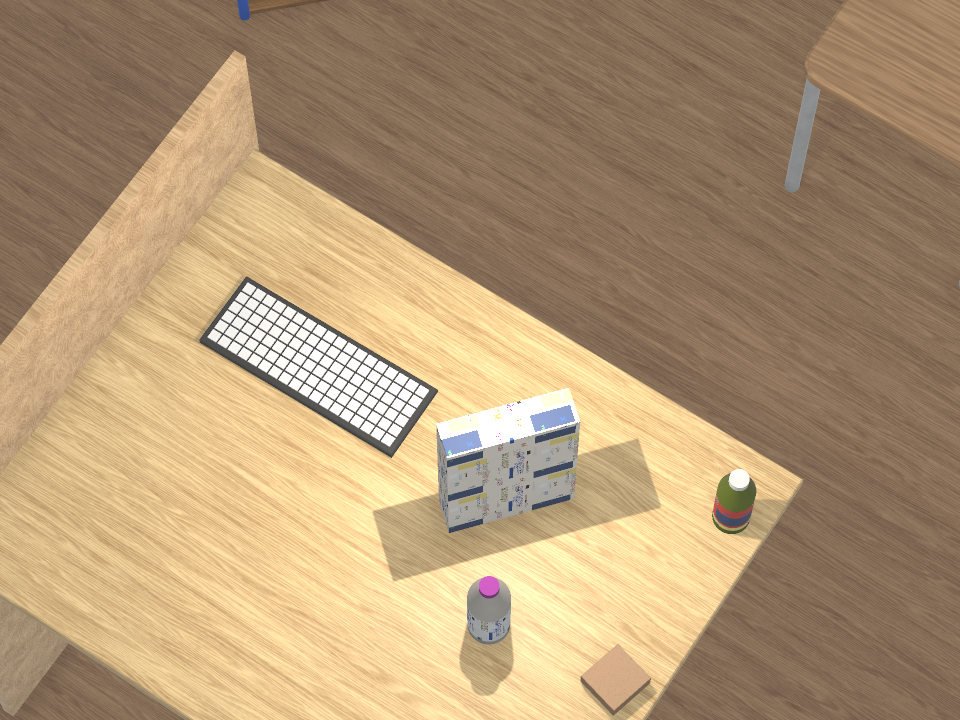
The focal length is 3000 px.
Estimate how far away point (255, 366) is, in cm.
463.9
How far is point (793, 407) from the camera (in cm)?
552.7
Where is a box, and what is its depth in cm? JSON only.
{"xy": [507, 460], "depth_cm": 433.7}
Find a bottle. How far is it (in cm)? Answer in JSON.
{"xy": [488, 610], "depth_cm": 435.4}
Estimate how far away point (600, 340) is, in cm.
558.0
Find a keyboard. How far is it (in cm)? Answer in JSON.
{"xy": [318, 366], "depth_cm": 463.7}
